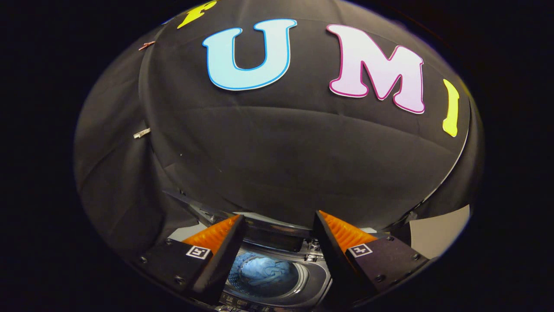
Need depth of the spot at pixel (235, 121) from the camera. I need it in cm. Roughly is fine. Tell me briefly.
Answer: Somewhere near 45 centimeters.
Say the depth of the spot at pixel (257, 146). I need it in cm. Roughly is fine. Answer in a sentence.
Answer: The camera is 50 centimeters from the spot at pixel (257, 146).
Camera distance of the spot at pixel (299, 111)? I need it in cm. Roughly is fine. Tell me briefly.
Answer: Close to 39 centimeters.
